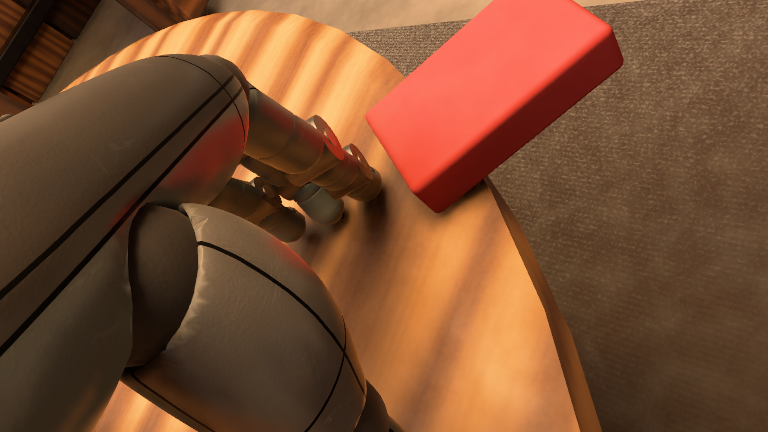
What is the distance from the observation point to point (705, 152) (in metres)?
0.674

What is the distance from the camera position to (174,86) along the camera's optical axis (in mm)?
110

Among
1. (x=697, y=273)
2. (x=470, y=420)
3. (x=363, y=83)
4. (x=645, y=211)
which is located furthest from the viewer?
(x=645, y=211)

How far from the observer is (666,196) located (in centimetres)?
67.8

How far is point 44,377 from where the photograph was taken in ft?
0.204

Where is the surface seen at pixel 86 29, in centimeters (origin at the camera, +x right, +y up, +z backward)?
(-127.9, 80.2, -236.6)

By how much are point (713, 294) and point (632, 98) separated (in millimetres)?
295

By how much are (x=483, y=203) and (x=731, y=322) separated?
50.7 cm

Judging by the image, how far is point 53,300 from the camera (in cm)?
6.5

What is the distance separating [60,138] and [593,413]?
0.177 m

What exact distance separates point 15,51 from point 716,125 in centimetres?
242.0

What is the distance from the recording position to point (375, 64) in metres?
0.292

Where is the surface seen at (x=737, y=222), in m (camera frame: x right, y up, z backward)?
(0.399, -0.007, -0.621)

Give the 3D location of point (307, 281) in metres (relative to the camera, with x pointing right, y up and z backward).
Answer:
(-0.014, -0.012, -0.100)

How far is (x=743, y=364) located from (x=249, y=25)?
57.0 cm

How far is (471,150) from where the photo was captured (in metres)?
0.201

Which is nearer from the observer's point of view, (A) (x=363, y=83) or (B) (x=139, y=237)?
(B) (x=139, y=237)

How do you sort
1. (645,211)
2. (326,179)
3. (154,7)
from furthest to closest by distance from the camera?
(154,7), (645,211), (326,179)

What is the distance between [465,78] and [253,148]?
9.5 centimetres

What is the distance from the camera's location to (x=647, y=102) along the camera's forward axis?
29.38 inches

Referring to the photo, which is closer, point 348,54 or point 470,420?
point 470,420

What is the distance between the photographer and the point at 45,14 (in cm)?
220.7

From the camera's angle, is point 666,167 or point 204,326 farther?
point 666,167
